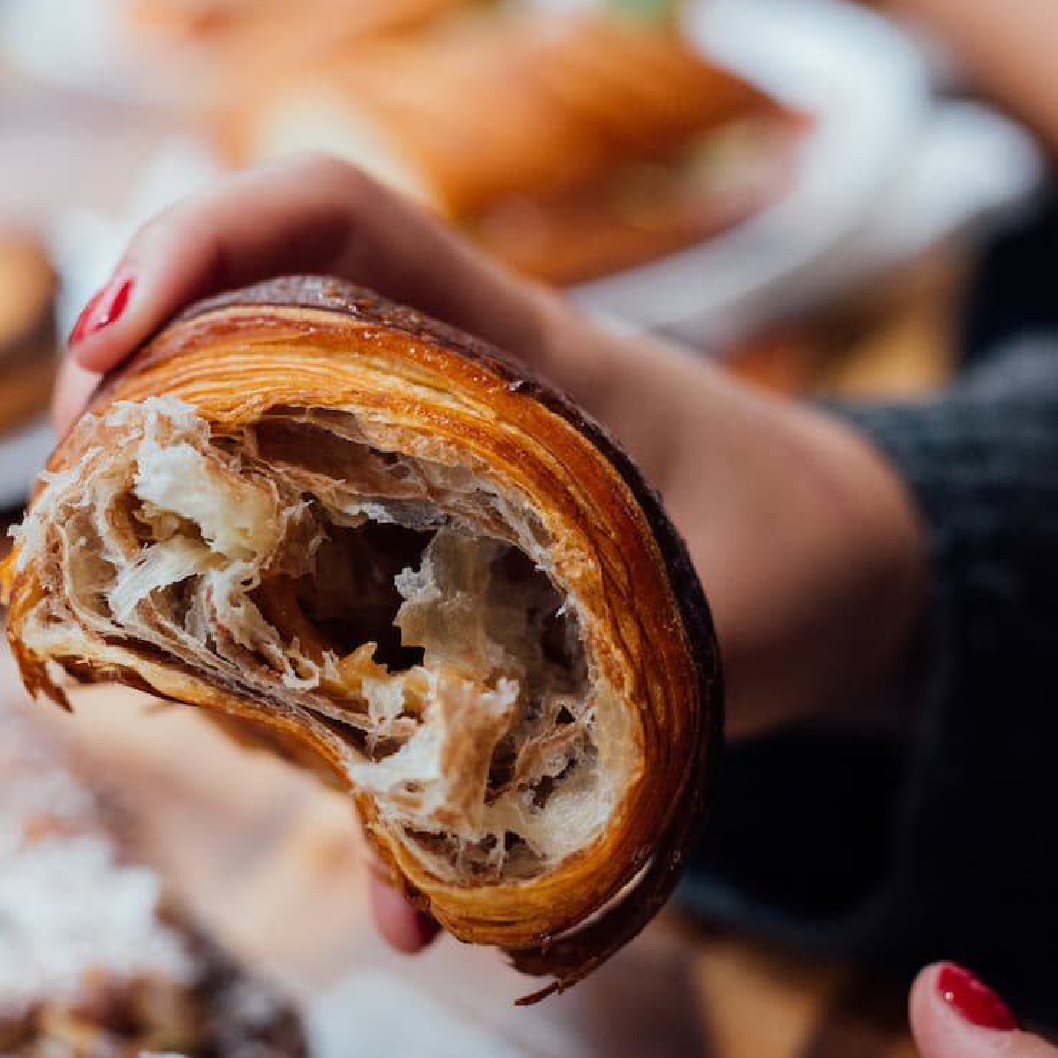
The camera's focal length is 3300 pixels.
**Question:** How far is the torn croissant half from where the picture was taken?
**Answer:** 46.4 centimeters

